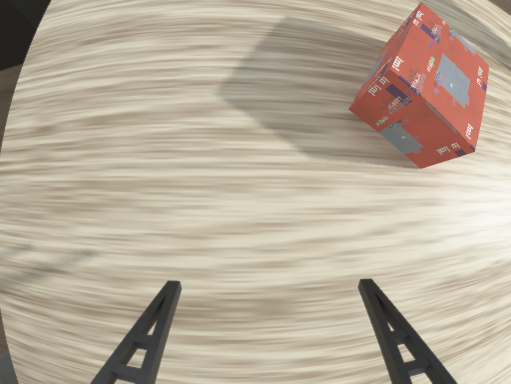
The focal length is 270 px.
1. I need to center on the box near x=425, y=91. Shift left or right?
Pretty sure it's right.
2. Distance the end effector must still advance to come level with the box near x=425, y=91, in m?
Estimated 0.081 m.
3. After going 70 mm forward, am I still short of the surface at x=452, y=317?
no
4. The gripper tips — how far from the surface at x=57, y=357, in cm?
22.1 cm from the fingertips.
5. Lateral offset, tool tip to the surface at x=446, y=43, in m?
From here, 0.143 m right.
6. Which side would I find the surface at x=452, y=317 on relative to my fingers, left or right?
Looks like right.
